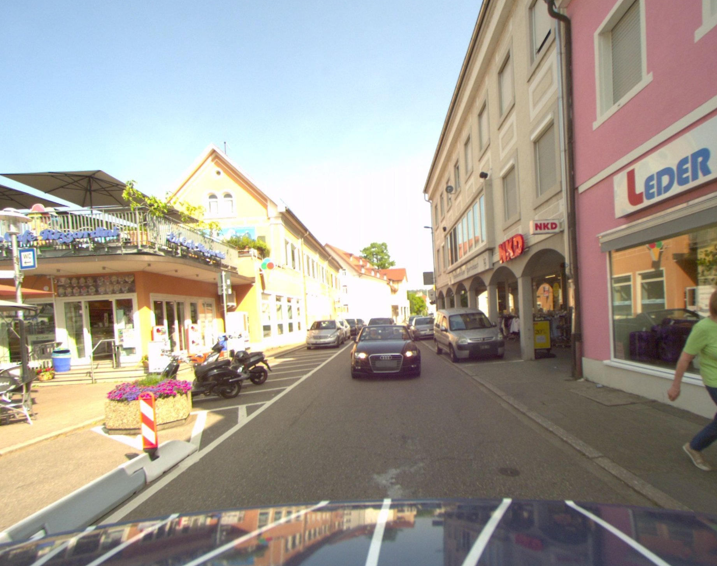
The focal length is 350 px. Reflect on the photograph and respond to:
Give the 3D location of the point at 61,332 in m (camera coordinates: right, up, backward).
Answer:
(-9.34, -1.65, -12.01)

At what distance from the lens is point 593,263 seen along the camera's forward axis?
650cm

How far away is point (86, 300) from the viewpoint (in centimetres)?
1200

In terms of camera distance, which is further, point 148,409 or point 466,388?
point 466,388

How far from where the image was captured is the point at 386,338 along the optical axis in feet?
38.6

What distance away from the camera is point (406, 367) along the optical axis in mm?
8657

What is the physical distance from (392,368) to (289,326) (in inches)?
599

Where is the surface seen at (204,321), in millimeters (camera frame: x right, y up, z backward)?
(-6354, -1706, -15405)

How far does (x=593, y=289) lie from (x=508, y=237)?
15.6 ft

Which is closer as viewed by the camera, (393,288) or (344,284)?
(344,284)

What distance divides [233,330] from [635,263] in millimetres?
15475

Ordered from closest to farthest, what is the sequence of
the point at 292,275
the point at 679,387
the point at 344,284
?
the point at 679,387 → the point at 292,275 → the point at 344,284

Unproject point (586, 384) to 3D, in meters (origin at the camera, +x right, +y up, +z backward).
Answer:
(4.59, -2.03, -6.57)

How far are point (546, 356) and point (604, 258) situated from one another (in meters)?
5.51

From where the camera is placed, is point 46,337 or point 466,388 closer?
point 466,388

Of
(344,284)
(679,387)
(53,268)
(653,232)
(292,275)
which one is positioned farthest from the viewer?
(344,284)

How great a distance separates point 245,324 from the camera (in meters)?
17.6

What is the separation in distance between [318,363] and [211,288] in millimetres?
6263

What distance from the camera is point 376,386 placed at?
8.39 m

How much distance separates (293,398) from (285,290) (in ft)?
51.1

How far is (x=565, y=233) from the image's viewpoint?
7227 mm

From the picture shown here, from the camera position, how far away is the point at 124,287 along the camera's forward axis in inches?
467

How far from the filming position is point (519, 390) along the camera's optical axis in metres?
6.98
